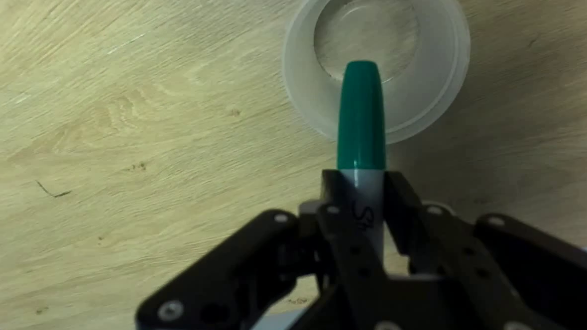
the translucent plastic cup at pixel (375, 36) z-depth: 29.6 centimeters.
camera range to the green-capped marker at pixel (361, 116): 16.9 centimeters.
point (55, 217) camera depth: 43.7 centimeters.
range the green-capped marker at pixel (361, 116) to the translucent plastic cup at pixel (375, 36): 15.6 centimeters.
